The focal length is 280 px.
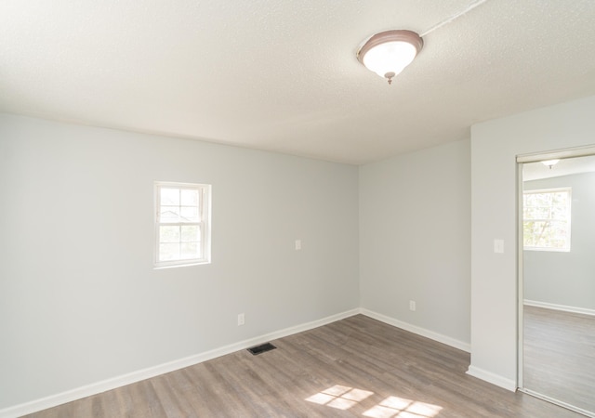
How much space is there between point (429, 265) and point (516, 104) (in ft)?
7.15

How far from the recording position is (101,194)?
108 inches

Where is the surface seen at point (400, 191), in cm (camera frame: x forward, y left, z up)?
(419, -151, 25)

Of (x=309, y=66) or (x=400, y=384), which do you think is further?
(x=400, y=384)

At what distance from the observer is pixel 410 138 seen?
3320 mm

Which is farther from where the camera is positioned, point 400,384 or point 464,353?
point 464,353

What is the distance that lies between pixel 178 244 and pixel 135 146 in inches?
44.8

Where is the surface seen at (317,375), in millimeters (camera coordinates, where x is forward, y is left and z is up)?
(2875, -202, -1685)

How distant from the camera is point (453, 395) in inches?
98.7

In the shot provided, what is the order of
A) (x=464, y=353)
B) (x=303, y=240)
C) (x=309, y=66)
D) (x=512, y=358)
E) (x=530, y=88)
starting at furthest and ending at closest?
(x=303, y=240) > (x=464, y=353) > (x=512, y=358) > (x=530, y=88) > (x=309, y=66)

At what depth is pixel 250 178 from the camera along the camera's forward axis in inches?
144

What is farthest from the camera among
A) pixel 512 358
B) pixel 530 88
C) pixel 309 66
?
pixel 512 358

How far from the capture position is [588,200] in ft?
8.06

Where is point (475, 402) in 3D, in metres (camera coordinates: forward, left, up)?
(2.40, -1.50, -1.63)

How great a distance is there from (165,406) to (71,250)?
1612mm

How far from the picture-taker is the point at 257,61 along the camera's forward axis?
1.66 meters

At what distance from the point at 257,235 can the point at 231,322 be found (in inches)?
43.4

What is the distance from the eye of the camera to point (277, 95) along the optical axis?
2.10m

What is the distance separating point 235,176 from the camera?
140 inches

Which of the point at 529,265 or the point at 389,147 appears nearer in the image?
the point at 529,265

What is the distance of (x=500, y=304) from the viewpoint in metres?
2.64

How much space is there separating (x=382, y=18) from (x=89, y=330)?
334cm

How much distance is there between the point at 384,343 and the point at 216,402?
6.95 feet
